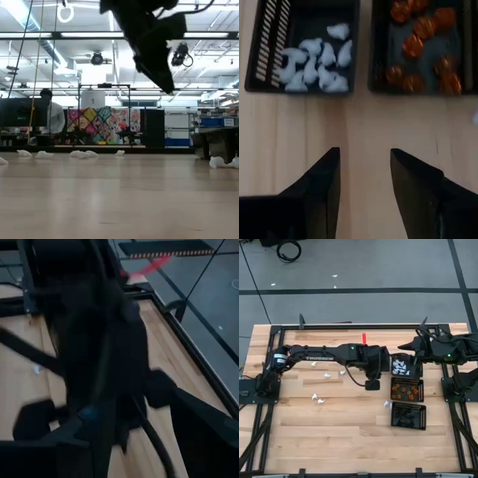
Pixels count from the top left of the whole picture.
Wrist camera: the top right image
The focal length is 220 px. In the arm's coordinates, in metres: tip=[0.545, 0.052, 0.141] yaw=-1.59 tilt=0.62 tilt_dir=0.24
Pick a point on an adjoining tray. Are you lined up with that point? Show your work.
Adjoining tray: at (374, 73)
Spot straight below the gripper: (388, 167)
Offset right in the image ≈ -0.008 m
Offset up in the image ≈ 0.086 m
Image right, in the arm's axes = (cos(yaw), sin(yaw)) = (cos(-1.59), sin(-1.59)) = (-0.019, -1.000)
Image up, in the arm's axes = (-sin(yaw), cos(yaw)) = (1.000, -0.019)
Move = offset right × image right + offset up × image up = -0.008 × (-0.019, -1.000) + 0.086 × (1.000, -0.019) = (0.086, 0.006) m
Goal = tip + move = (0.545, 0.052) + (0.086, 0.006) = (0.631, 0.058) m
Distance to move = √(0.086² + 0.006²) = 0.086 m
Lined up (within 0.02 m)? 0.086 ≥ 0.02, so no
